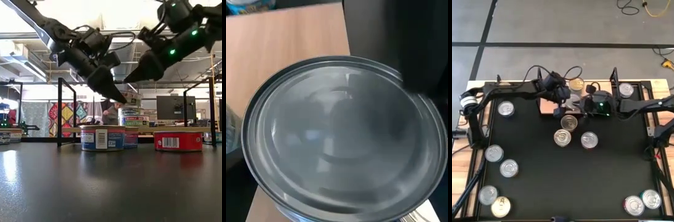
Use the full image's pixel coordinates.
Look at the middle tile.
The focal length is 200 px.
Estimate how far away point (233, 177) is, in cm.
7.4
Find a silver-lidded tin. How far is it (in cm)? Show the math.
Pixel: (345, 136)
Endpoints: (243, 138), (446, 138)
Size in pixels = 446 - 243 = 203 px
Physical size ≈ 8.3 cm
Depth = focal length × physical size / size in pixels = 200 × 8.3 / 203 = 8.2 cm
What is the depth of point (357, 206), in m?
0.071
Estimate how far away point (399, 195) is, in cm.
7.3
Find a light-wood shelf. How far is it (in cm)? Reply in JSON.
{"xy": [276, 50], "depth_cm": 24.9}
